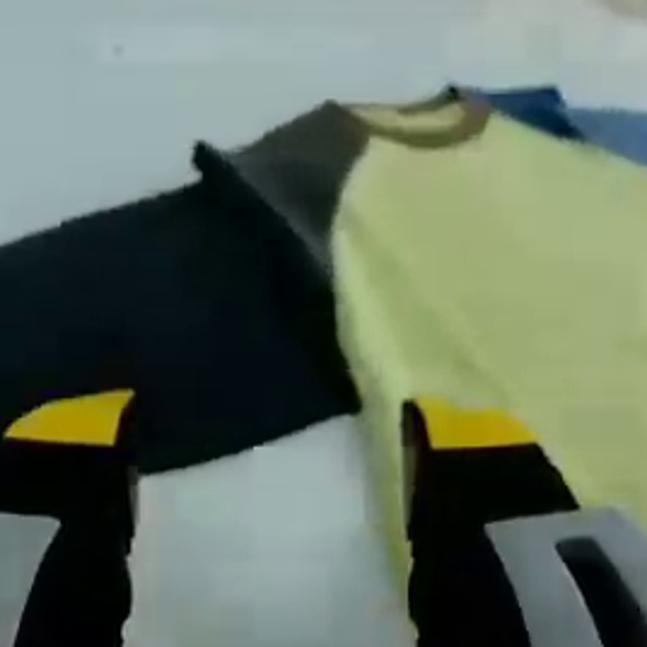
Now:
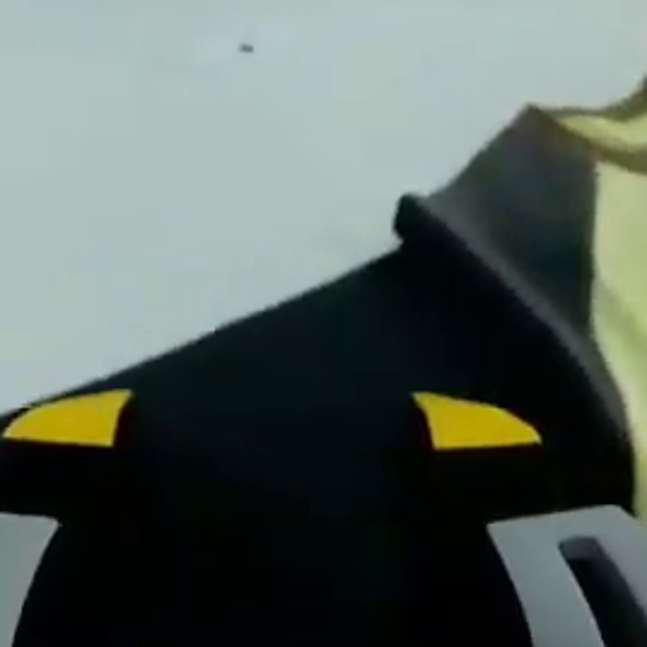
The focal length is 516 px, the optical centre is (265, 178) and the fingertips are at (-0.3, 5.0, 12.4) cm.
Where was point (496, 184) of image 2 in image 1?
[281, 147]
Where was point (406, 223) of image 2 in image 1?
[203, 162]
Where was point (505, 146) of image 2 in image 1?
[298, 124]
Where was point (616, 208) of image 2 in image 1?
[377, 166]
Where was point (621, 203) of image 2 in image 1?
[383, 163]
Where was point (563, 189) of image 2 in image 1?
[337, 152]
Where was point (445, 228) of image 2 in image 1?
[231, 167]
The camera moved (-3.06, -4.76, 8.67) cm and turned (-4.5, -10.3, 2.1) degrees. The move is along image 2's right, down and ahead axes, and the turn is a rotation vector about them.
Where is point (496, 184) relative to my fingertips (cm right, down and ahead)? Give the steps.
Match in image 1: (281, 147)
Lens distortion: too large to triangulate
Depth by eye ≈ 20.9 cm
Right of the camera ≈ 10.0 cm
Down from the camera ≈ 0.3 cm
Offset = (right, down, depth) - fingertips = (10.0, 0.3, 20.9) - (-0.3, 5.0, 12.4) = (10.3, -4.7, 8.5) cm
Would the fingertips close on that exact spot? no
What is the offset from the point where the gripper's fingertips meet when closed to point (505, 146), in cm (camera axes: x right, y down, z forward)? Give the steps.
Match in image 1: (298, 124)
Lens distortion: too large to triangulate
Depth by eye ≈ 23.3 cm
Right of the camera ≈ 11.8 cm
Down from the camera ≈ -1.6 cm
Offset = (right, down, depth) - fingertips = (11.8, -1.6, 23.3) - (-0.3, 5.0, 12.4) = (12.1, -6.6, 10.9) cm
Would the fingertips close on that exact spot? no
